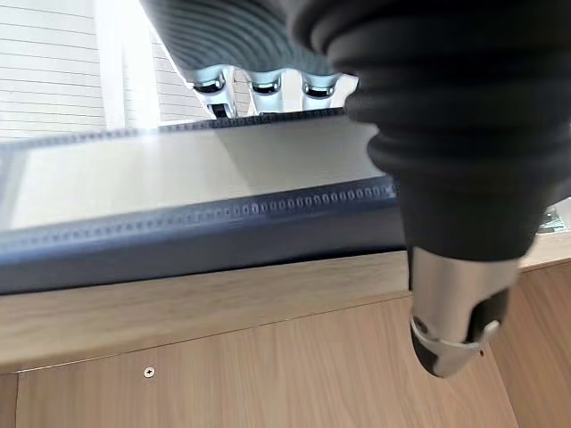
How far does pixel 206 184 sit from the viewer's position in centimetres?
7.9

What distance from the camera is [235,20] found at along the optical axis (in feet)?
0.24

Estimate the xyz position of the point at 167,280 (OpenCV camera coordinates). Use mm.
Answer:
(-44, 18, 100)

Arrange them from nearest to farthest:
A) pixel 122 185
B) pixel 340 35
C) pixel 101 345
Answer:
pixel 340 35
pixel 122 185
pixel 101 345

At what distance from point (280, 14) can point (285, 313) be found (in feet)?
0.31

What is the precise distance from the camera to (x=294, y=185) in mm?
81

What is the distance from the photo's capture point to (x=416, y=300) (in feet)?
0.28

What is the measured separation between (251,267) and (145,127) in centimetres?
5.8

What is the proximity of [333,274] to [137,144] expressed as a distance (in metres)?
0.08

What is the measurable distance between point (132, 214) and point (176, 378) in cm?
37.8

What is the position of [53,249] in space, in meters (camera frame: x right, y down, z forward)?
(-0.058, 0.005, 0.069)

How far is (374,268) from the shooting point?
0.374 ft

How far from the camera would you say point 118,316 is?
9.4 centimetres

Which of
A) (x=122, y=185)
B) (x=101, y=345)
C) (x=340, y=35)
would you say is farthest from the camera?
(x=101, y=345)

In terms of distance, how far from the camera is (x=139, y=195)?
2.94 inches

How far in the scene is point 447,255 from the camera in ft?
0.21

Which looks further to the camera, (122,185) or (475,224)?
(122,185)

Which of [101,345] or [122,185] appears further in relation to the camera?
[101,345]

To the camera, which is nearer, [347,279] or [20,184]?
[20,184]

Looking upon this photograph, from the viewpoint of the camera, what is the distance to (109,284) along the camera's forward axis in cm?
9.1

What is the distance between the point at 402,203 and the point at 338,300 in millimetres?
56

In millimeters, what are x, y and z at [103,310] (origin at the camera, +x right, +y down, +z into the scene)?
(-62, 27, 93)

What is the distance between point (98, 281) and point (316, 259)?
0.243ft
